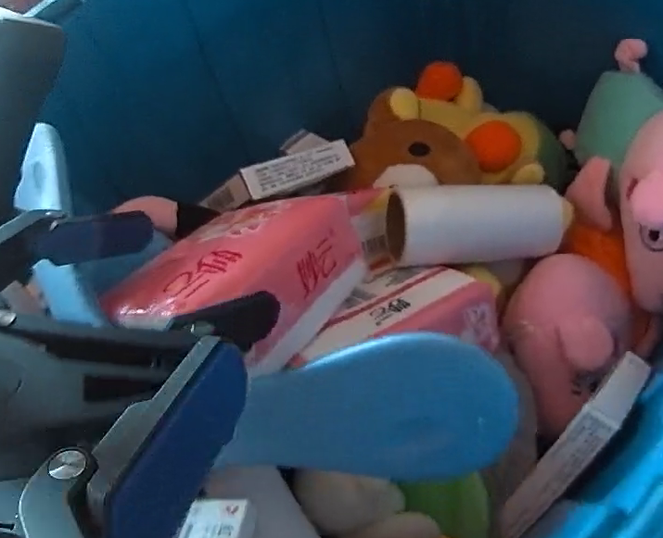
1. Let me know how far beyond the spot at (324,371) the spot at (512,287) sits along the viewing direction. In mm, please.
152 millimeters
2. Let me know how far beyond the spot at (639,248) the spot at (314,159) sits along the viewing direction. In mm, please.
59 millimeters
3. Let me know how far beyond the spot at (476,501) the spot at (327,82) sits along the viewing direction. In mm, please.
219 millimeters
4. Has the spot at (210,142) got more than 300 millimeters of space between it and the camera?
yes
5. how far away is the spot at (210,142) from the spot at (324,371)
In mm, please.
304 millimeters
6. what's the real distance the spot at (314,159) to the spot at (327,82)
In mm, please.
135 millimeters
